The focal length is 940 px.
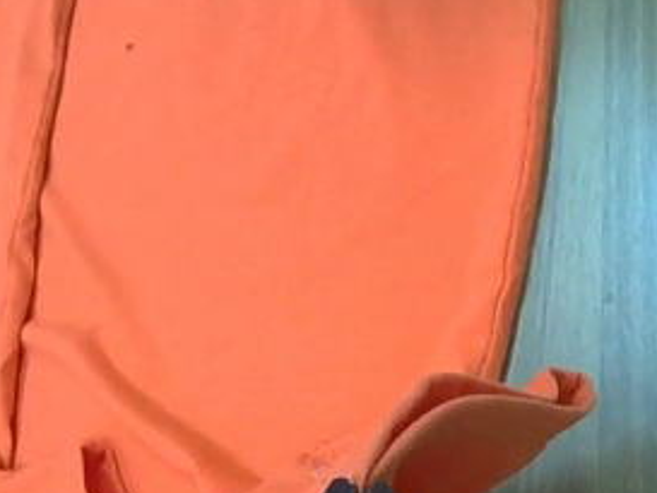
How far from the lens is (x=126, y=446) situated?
0.410 meters

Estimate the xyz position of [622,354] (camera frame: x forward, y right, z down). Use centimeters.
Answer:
(31.1, 9.9, 3.6)

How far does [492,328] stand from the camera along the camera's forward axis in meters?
0.334

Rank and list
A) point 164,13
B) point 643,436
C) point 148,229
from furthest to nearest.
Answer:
point 164,13
point 148,229
point 643,436

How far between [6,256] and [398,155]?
0.217 meters

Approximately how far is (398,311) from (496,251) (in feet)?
0.145

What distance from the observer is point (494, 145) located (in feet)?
1.177

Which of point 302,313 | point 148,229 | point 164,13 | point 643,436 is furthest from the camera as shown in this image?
point 164,13

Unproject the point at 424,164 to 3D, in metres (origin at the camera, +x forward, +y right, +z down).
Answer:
(0.373, 0.038, -0.031)

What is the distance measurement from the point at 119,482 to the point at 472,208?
192mm

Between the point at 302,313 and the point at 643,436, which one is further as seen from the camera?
the point at 302,313

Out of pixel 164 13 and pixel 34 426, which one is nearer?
pixel 34 426

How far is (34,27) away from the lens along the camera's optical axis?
53.3 cm

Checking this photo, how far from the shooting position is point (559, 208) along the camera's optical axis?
34.0 centimetres

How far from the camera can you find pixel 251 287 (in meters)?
0.401

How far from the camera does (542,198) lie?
345 mm

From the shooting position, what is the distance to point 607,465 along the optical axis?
0.301 metres

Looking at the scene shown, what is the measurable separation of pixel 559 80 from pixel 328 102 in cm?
10.0

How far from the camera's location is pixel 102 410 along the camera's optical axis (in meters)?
0.425

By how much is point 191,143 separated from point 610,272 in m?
0.208

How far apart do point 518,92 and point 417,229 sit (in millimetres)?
63

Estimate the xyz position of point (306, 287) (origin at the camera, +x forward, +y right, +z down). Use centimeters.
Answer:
(38.5, -0.8, 1.7)

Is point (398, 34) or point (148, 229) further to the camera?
point (148, 229)
